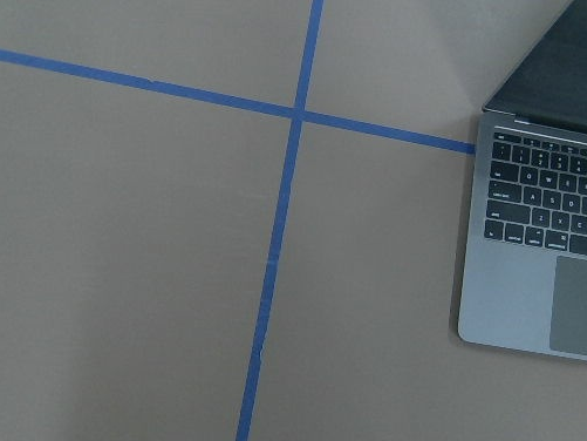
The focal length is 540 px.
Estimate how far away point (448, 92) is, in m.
0.517
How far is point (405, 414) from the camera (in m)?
0.471
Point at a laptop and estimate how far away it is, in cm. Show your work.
Pixel: (570, 257)
Opposite edges: (565, 11), (565, 357)
Size in the image = 357 - 11 = 346 px
Actual size ≈ 29.2 cm
Distance from the camera = focal length · actual size / size in the image = 540 · 29.2 / 346 = 45.6 cm
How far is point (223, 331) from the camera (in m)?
0.465
